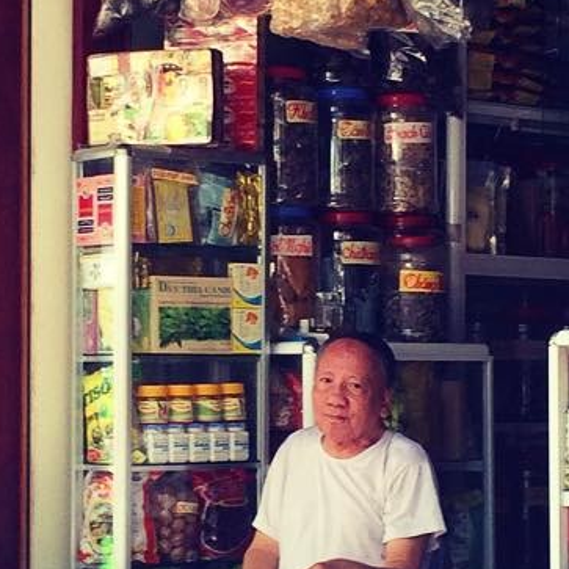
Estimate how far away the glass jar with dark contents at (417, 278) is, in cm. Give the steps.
Opposite edges: (417, 215), (419, 342)
Actual span ≈ 38.0 cm
Apparent span = √((419 − 417)² + (342 − 215)²) = 127 px
Focal length ≈ 2140 px
Depth = focal length × actual span ÷ apparent span = 2140 × 38.0 ÷ 127 = 640.3 cm
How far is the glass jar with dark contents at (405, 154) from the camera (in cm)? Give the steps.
Opposite edges: (408, 91), (408, 215)
Actual span ≈ 36.9 cm
Apparent span = 215 − 91 = 124 px
Depth = focal length × actual span ÷ apparent span = 2140 × 36.9 ÷ 124 = 636.8 cm
